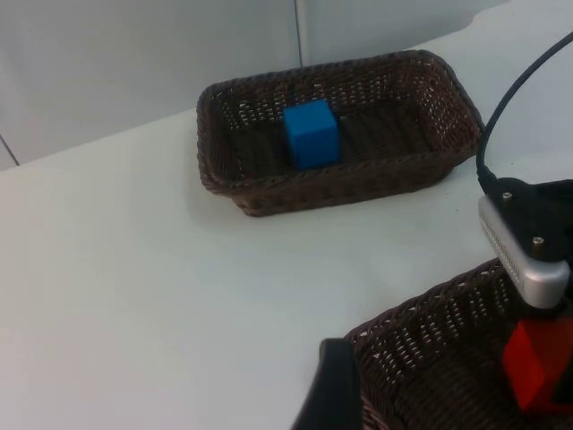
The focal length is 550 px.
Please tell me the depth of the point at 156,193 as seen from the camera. 64.4 cm
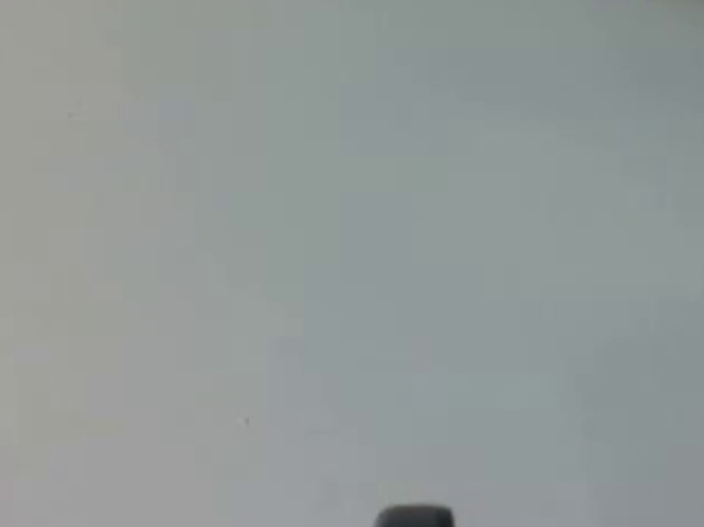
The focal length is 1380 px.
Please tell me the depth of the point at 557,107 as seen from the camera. 55.1 cm
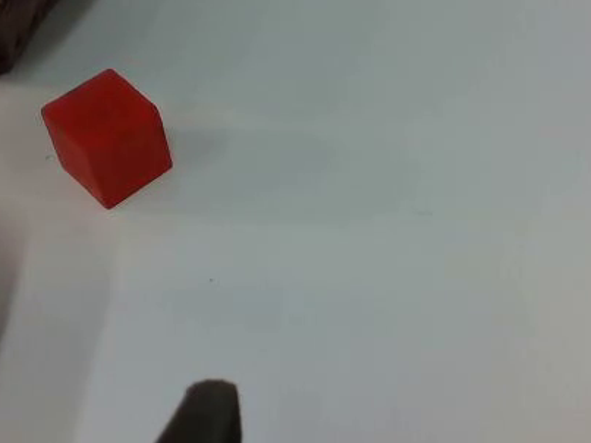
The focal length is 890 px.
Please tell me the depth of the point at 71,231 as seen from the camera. 49.8 cm
